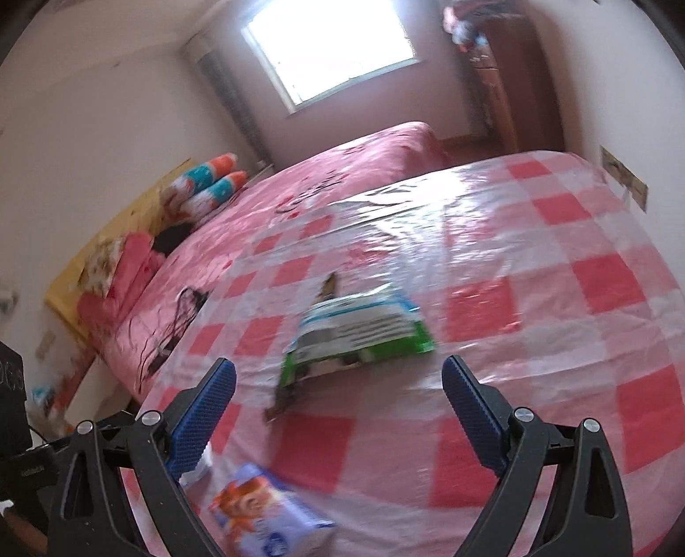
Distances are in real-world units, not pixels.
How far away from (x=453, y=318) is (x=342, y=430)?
11.4cm

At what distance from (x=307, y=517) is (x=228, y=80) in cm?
340.9

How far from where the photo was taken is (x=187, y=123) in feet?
7.348

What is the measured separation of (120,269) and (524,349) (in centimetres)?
184.8

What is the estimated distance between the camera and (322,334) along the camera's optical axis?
0.194 meters

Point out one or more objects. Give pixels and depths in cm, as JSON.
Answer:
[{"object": "carton", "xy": [264, 515], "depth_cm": 10.6}, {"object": "dark wrapper", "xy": [284, 400], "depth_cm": 19.5}, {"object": "green packet", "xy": [361, 338], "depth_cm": 18.5}]

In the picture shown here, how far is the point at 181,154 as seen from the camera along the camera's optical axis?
2.196 meters

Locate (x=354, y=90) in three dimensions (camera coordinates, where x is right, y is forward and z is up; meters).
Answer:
(0.112, 2.131, 1.780)

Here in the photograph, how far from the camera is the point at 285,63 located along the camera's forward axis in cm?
215.3

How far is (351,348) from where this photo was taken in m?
0.182

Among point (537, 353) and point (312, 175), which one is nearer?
point (537, 353)

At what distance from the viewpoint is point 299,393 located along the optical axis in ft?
0.665

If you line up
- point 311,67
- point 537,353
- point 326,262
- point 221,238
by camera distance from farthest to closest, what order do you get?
point 311,67
point 221,238
point 326,262
point 537,353

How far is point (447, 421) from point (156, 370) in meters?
0.700

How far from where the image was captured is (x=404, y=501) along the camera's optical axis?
109 millimetres

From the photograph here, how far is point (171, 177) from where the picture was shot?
2074 mm

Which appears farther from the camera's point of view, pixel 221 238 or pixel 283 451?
pixel 221 238

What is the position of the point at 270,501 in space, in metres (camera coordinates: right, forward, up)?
(-0.041, 0.113, -0.127)
